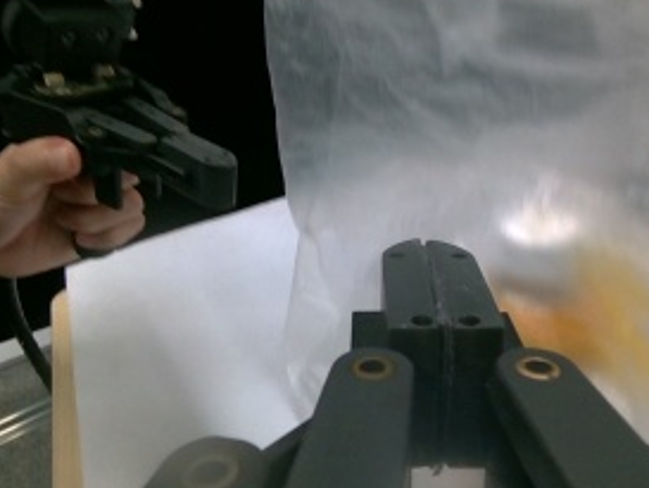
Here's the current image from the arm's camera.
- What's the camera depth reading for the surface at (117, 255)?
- 22.0 inches
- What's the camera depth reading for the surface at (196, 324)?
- 17.3 inches
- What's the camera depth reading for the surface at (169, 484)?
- 2.1 inches
